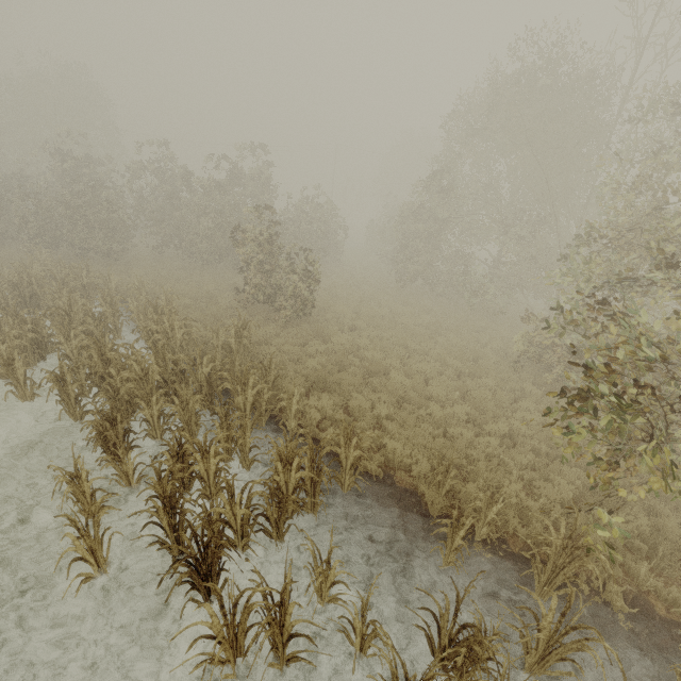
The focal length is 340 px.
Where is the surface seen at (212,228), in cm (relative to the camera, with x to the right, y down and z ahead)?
(-721, -631, 1914)

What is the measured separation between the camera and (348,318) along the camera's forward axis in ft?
50.7

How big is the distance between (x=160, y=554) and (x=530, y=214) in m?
17.5

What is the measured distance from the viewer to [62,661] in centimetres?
427

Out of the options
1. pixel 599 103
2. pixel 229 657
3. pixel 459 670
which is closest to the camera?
pixel 229 657

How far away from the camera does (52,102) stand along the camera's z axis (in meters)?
31.4

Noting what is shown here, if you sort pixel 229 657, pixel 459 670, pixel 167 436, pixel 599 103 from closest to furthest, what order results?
pixel 229 657
pixel 459 670
pixel 167 436
pixel 599 103

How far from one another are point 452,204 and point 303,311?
33.5 feet

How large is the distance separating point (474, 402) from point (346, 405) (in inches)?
138

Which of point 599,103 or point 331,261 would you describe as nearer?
point 599,103

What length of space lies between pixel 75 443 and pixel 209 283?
1113cm

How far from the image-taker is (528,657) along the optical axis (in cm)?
403

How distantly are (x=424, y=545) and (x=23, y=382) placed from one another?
31.2ft

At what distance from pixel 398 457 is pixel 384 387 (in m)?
2.60

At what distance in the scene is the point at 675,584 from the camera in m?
5.60

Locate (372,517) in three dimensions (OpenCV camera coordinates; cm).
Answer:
(60, 326, 627)

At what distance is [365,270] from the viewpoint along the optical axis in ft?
85.0

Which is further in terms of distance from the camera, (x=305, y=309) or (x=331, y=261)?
(x=331, y=261)

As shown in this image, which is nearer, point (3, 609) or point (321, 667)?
point (321, 667)

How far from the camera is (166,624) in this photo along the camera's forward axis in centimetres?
468

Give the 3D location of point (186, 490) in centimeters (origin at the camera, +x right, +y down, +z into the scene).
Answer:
(-284, 276, 629)

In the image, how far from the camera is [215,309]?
44.9 ft

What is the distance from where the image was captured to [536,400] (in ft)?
33.1
